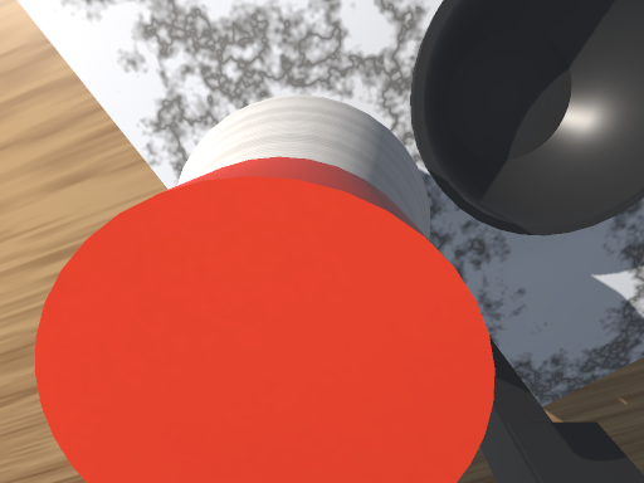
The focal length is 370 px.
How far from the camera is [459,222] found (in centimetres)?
15.9

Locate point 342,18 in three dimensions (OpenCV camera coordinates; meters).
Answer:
(0.008, -0.082, 0.136)

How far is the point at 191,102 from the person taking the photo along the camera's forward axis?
0.476ft

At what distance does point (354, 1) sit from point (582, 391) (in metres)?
0.208

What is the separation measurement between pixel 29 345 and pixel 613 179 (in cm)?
25.7

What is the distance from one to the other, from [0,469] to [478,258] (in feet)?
0.903

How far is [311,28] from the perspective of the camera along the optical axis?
0.137 metres

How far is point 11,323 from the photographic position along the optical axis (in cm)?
17.6

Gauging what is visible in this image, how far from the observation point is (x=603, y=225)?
0.159m

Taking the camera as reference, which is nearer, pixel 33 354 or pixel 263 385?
pixel 263 385

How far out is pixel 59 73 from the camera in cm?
14.3

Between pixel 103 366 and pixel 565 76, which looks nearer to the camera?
pixel 103 366

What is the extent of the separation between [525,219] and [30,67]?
0.627 feet

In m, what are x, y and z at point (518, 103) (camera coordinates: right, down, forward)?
(0.075, -0.052, 0.141)

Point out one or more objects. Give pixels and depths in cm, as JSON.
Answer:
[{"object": "bottle", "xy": [269, 318], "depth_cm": 2.3}, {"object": "bowl", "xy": [533, 110], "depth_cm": 14.1}]

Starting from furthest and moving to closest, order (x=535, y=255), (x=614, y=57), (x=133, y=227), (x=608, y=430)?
(x=608, y=430), (x=535, y=255), (x=614, y=57), (x=133, y=227)

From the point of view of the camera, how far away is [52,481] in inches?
8.08

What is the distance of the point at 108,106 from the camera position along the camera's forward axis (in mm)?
146
